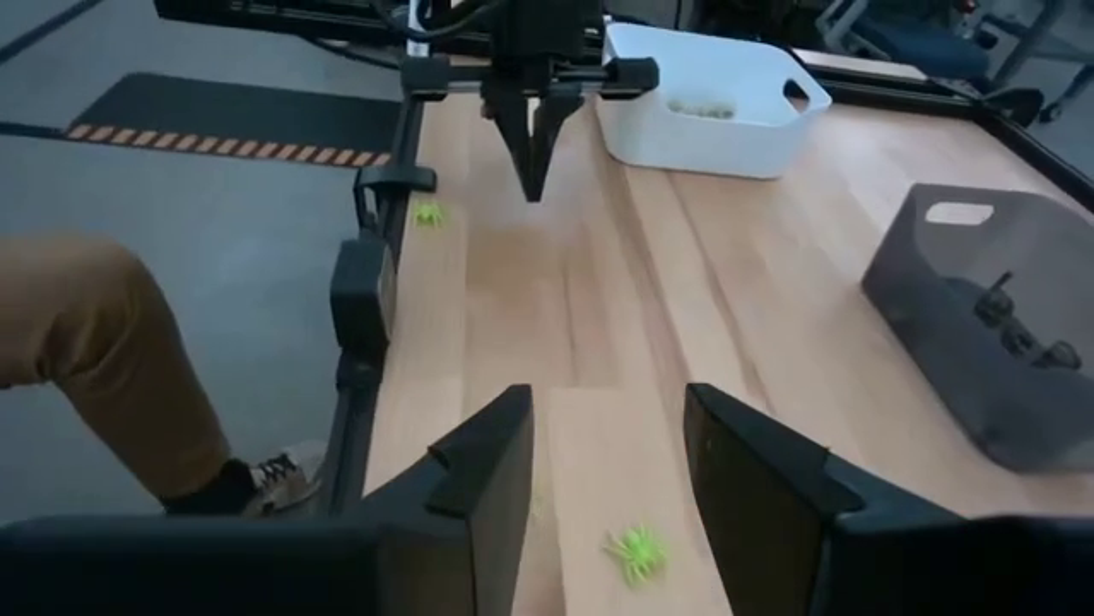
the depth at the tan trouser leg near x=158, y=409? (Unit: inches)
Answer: About 27.2in.
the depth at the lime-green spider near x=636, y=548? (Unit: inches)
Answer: About 11.0in.
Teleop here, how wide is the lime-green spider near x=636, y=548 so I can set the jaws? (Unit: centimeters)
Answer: Around 2.2cm, I'd say.
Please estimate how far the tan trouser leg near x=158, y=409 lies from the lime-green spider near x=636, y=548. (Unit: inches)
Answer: That's roughly 26.5in.
